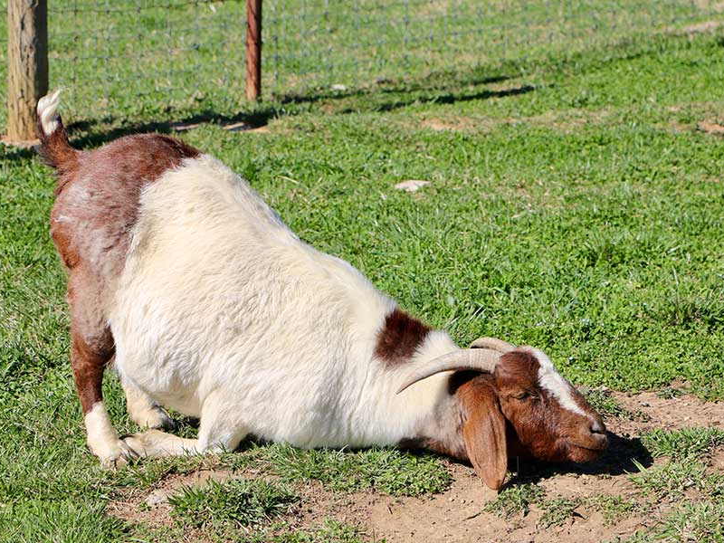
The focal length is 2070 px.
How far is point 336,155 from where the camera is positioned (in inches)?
674

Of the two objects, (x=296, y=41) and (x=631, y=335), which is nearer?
(x=631, y=335)

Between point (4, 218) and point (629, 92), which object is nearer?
point (4, 218)

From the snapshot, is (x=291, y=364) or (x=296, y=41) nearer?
(x=291, y=364)

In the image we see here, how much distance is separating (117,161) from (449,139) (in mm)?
8944

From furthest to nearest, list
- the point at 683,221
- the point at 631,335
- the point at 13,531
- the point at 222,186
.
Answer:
the point at 683,221
the point at 631,335
the point at 222,186
the point at 13,531

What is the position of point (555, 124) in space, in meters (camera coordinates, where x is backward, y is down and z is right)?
(-19.49, -1.39, 1.82)

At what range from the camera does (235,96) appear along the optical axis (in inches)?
838

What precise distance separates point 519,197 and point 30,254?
3.93 metres

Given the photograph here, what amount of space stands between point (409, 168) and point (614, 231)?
3.10m

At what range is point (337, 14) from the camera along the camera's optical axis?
93.2ft

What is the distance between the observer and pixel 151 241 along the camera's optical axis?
9.19 metres

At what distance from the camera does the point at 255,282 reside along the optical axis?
29.7 feet

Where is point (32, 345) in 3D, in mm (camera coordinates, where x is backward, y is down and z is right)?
(-11119, 396, -1771)

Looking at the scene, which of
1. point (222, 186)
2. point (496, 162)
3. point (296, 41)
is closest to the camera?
point (222, 186)

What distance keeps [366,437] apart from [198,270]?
1.06 meters

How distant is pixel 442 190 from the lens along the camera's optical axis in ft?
51.4

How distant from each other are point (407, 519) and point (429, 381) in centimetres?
95

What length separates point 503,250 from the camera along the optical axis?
13.3 meters

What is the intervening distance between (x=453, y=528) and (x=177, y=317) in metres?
1.60

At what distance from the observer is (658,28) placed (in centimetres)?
2798

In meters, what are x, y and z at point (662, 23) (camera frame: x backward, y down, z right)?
(-28.49, -3.42, 4.14)

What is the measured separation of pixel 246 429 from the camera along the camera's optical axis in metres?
9.04
